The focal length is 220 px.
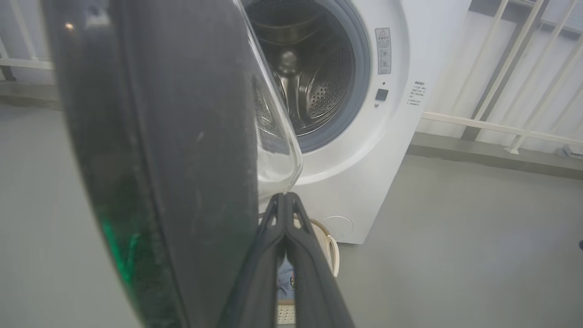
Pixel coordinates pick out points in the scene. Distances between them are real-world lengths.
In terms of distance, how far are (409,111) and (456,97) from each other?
110.4cm

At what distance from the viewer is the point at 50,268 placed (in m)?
0.497

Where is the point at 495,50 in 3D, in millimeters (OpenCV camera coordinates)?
(1084, -573, 1133)

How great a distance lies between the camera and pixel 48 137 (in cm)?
95.9

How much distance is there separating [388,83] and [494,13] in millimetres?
1156

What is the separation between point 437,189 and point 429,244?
40.7 centimetres

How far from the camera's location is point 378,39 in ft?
1.330

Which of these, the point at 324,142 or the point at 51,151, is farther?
the point at 51,151

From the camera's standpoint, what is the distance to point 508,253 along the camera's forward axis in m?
0.726

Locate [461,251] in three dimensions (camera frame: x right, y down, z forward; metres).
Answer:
(0.559, 0.305, 0.717)

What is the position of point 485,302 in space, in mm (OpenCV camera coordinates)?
(517, 384, 566)

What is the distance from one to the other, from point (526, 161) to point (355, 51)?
1.585 metres

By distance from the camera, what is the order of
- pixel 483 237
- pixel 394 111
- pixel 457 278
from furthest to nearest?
pixel 483 237
pixel 457 278
pixel 394 111

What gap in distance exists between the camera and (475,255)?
0.704 meters

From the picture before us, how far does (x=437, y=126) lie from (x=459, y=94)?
0.903ft

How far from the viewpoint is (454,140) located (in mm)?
1443

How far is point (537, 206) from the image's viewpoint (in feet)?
3.288

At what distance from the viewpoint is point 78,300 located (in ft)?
1.485

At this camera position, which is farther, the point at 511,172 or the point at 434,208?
the point at 511,172

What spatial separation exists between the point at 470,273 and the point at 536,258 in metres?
0.322

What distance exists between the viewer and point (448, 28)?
0.380m

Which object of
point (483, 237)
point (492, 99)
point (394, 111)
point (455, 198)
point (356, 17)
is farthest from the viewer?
point (492, 99)

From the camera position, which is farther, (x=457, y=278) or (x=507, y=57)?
(x=507, y=57)
